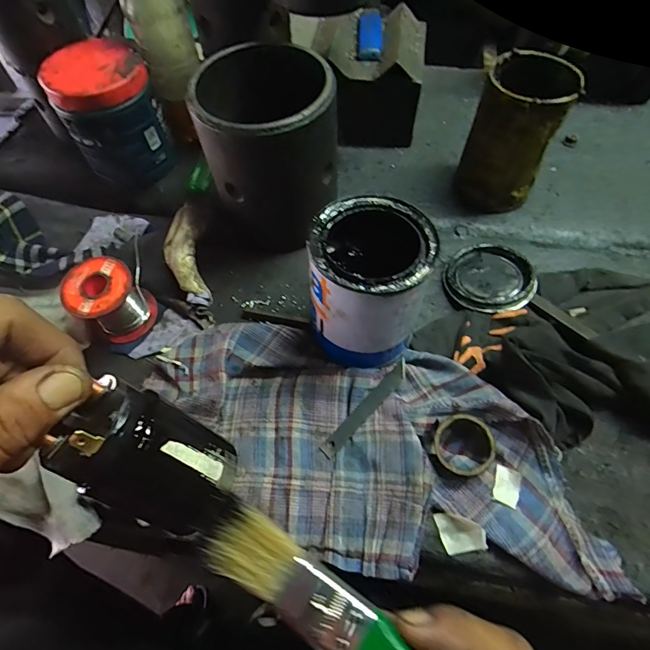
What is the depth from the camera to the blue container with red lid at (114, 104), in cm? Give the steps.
Edges: (77, 41), (149, 186)
Physical size parallel to the image plane ≈ 16.3 cm
Apparent size = √((149 - 77)² + (186 - 41)²) = 162 px
Focal length ≈ 410 px
Distance from the camera = focal length · physical size / apparent size = 410 · 16.3 / 162 = 41.3 cm
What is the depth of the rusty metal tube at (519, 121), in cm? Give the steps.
Edges: (551, 54), (469, 209)
Physical size parallel to the image plane ≈ 16.1 cm
Apparent size = √((551 - 469)² + (209 - 54)²) = 175 px
Distance from the camera = focal length · physical size / apparent size = 410 · 16.1 / 175 = 37.7 cm
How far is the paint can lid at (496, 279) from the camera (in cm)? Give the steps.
Edges: (441, 280), (538, 280)
Physical size parallel to the image plane ≈ 8.4 cm
Apparent size = 538 - 441 = 97 px
Distance from the camera = focal length · physical size / apparent size = 410 · 8.4 / 97 = 35.5 cm
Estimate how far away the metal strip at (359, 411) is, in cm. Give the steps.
Edges: (404, 365), (324, 455)
Physical size parallel to the image plane ≈ 9.0 cm
Apparent size = √((404 - 324)² + (455 - 365)²) = 120 px
Distance from the camera = focal length · physical size / apparent size = 410 · 9.0 / 120 = 30.8 cm
